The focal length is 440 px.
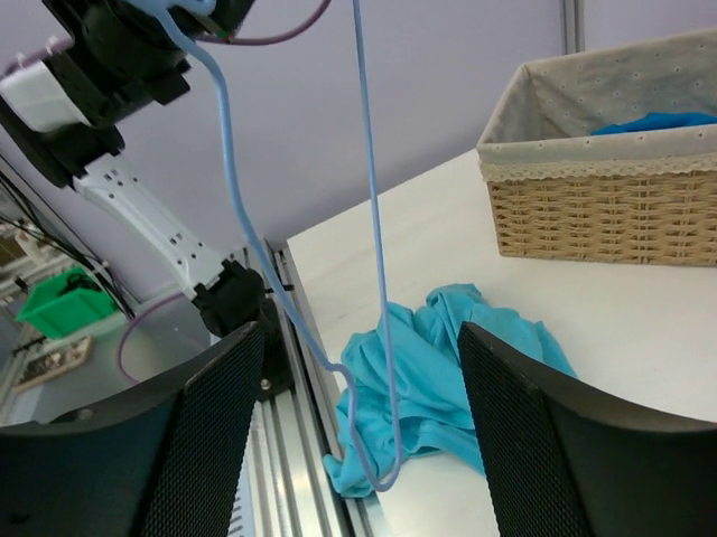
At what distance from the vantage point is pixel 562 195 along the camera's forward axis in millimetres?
519

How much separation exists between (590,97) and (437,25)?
30.4cm

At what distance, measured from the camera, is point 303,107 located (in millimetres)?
782

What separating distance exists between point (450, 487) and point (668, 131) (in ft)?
1.321

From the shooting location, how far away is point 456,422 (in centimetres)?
43.7

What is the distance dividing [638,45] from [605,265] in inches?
11.80

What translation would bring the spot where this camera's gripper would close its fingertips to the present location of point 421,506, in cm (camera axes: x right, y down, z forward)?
(5.8, 20.3, 26.7)

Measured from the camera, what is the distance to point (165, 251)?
1.733 feet

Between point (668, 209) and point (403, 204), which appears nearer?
point (668, 209)

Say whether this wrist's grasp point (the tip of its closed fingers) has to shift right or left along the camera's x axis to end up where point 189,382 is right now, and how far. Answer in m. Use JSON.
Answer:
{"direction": "left", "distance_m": 0.035}

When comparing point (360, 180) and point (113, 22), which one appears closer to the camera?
point (113, 22)

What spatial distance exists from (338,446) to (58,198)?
0.633 meters

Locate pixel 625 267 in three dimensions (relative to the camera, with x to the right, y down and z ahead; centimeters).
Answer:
(32.7, -0.7, 54.1)

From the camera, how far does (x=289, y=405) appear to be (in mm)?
560

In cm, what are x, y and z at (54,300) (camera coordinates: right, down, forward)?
(-66.1, 5.8, 92.9)

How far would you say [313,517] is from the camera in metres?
0.442

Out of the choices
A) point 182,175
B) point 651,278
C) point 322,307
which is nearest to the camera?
point 651,278

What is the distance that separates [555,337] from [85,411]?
0.507 metres

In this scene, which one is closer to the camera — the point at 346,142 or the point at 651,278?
the point at 651,278

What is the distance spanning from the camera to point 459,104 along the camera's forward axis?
0.869 meters

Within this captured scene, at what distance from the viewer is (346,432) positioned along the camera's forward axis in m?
0.466

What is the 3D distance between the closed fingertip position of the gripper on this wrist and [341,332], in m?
0.484

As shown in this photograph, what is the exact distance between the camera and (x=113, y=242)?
2.638 ft

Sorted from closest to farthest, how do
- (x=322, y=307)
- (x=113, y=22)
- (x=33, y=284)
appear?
1. (x=113, y=22)
2. (x=322, y=307)
3. (x=33, y=284)

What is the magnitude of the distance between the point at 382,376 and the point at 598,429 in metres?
0.427

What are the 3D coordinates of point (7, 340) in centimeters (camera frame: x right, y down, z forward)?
(-81.3, 15.4, 99.1)

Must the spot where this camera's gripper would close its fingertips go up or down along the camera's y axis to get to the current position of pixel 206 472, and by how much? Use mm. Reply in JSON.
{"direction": "down", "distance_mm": 25}
